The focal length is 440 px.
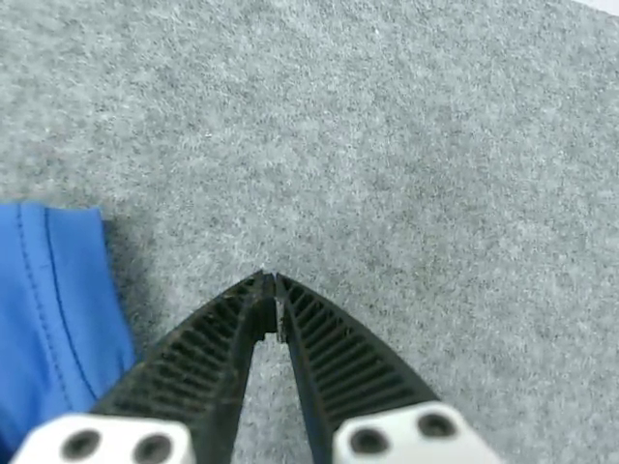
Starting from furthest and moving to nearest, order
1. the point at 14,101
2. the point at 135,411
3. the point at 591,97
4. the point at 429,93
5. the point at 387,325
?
the point at 591,97, the point at 429,93, the point at 387,325, the point at 14,101, the point at 135,411

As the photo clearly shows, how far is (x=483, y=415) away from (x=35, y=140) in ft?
0.692

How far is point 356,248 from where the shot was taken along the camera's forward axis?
18.9 cm

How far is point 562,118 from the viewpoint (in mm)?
240

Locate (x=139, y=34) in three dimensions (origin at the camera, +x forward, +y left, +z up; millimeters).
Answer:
(174, 65, 76)

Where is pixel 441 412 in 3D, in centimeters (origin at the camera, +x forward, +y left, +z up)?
(7.9, -2.4, -3.3)

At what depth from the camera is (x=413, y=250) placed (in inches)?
7.79

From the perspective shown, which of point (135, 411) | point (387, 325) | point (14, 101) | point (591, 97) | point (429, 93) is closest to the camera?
point (135, 411)

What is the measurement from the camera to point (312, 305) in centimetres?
11.6

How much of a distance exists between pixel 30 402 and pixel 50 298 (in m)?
0.032

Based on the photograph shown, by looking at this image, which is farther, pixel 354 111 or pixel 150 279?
pixel 354 111

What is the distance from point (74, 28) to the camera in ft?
0.546

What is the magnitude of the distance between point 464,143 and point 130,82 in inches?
6.05

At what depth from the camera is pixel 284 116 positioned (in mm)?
189

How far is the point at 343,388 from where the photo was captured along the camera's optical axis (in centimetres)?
8.9

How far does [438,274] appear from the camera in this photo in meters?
0.200

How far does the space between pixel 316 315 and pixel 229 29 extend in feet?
0.442

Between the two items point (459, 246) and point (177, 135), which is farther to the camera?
point (459, 246)

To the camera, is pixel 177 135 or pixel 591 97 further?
pixel 591 97

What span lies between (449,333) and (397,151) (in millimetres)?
86

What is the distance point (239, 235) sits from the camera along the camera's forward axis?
17.4cm

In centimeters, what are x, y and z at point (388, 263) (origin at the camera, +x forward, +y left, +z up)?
(19.3, -3.7, -1.7)
